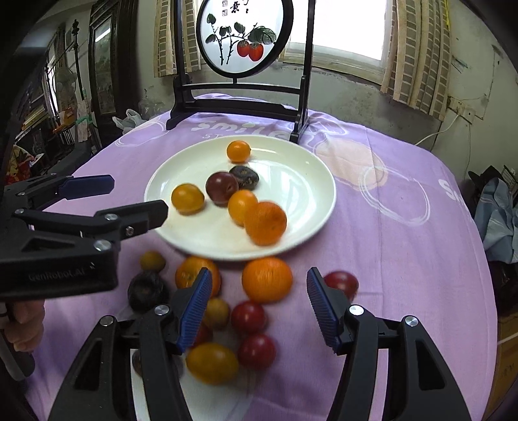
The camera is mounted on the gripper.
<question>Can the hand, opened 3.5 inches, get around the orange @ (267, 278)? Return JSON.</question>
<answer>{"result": true}</answer>
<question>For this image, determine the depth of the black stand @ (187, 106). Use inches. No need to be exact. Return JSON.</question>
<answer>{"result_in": 19}</answer>
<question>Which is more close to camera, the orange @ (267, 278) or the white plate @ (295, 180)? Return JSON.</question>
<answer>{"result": "orange"}</answer>
